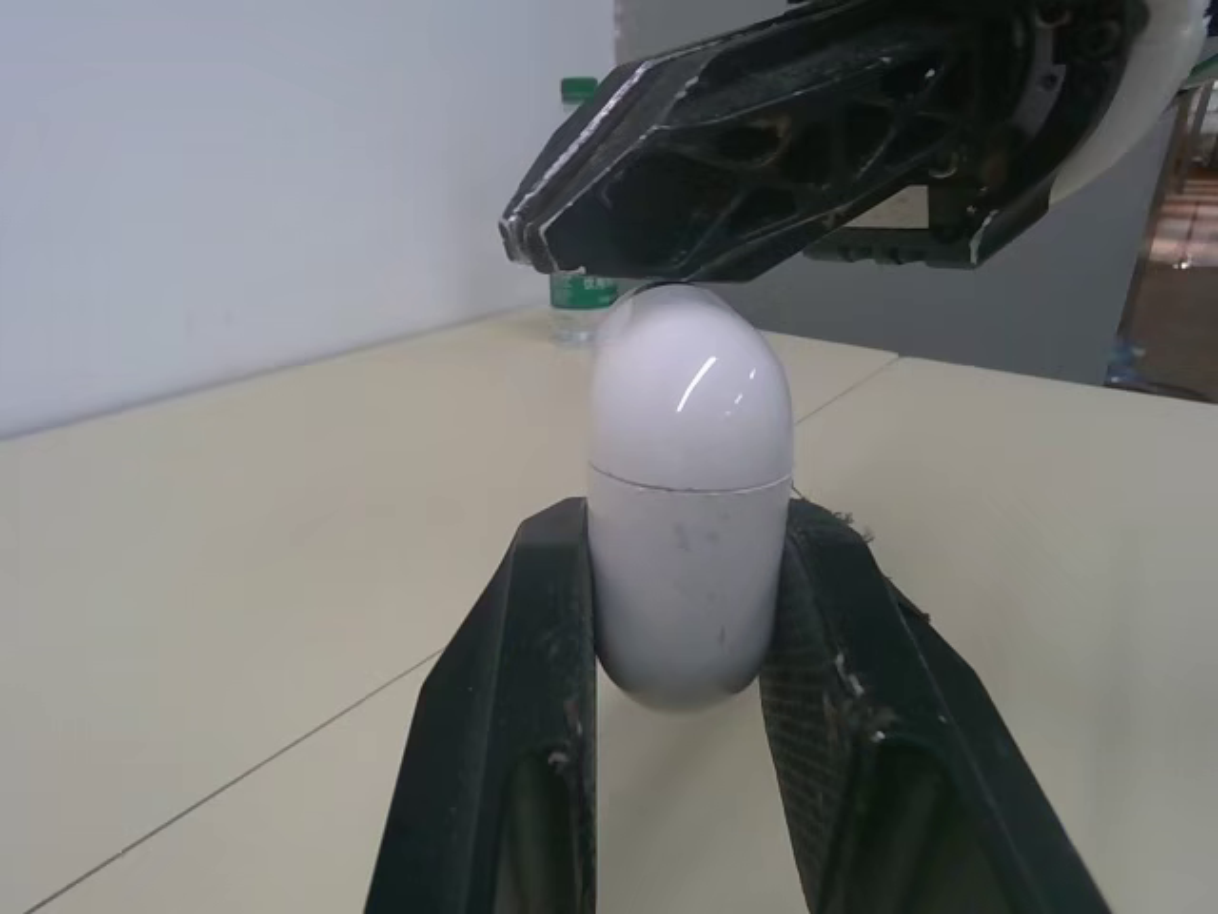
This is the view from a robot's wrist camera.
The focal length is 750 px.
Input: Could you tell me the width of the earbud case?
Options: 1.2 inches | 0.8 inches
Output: 0.8 inches
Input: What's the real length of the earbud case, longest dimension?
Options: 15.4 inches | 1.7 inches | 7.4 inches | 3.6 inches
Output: 1.7 inches
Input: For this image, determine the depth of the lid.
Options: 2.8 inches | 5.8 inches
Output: 2.8 inches
